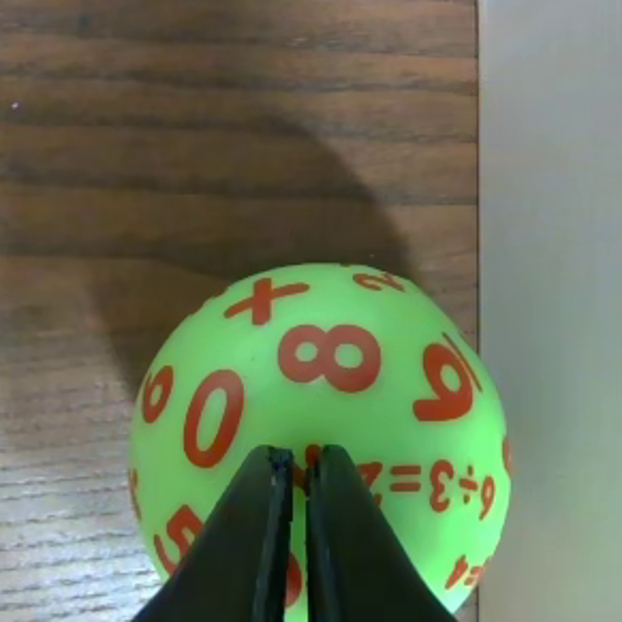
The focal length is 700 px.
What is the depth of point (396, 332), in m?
0.108
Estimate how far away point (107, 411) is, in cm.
15.1
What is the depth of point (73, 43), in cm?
15.4
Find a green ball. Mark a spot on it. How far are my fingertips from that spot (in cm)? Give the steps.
Where the fingertips would meet: pixel (280, 484), depth ≈ 9.5 cm
Green ball: pixel (321, 358), depth ≈ 10.3 cm
Ahead = object depth - fingertip depth = 10.3 - 9.5 = 0.8 cm
Right of the fingertips ≈ 0.6 cm
Down from the fingertips ≈ -1.6 cm
Distance = √(ahead² + right² + down²) = √(0.8² + 0.6² + (-1.6)²) = 1.9 cm
